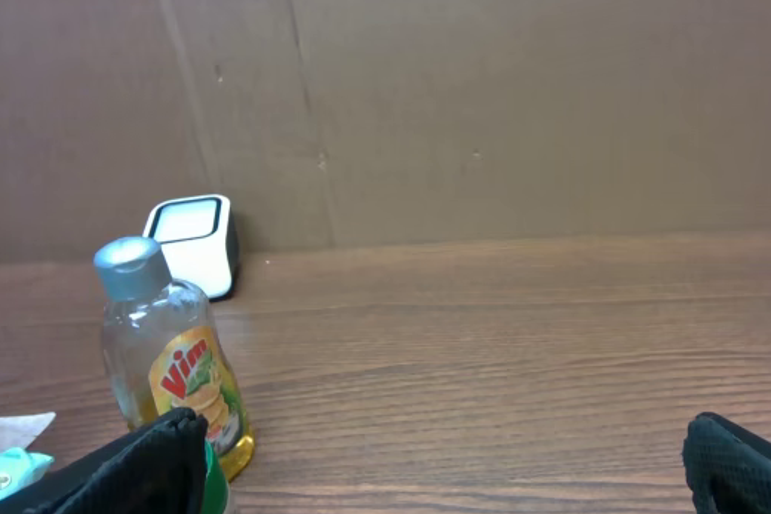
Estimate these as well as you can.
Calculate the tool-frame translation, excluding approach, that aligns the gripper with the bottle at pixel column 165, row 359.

Left: 16.0 centimeters; down: 8.8 centimeters

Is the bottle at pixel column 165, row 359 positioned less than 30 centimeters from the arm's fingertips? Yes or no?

Yes

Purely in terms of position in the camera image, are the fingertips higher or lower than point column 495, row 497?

Higher

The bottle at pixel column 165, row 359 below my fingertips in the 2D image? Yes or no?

No

